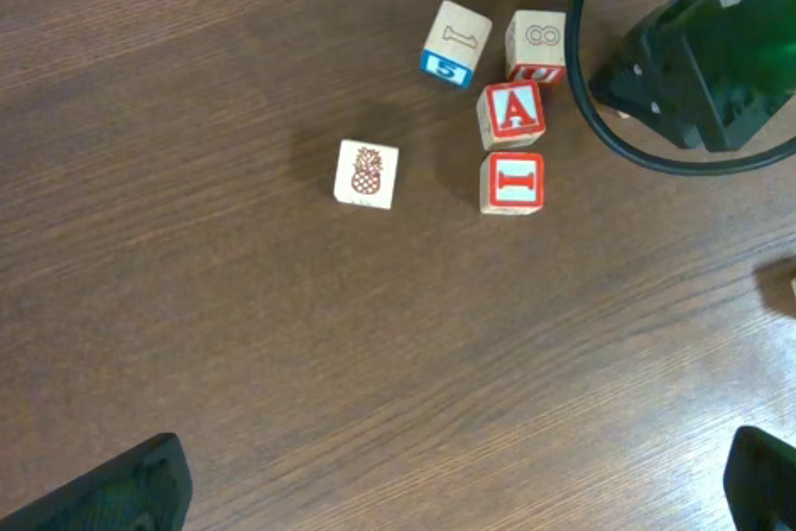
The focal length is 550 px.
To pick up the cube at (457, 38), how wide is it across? 1.2 inches
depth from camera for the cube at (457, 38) 11.7 inches
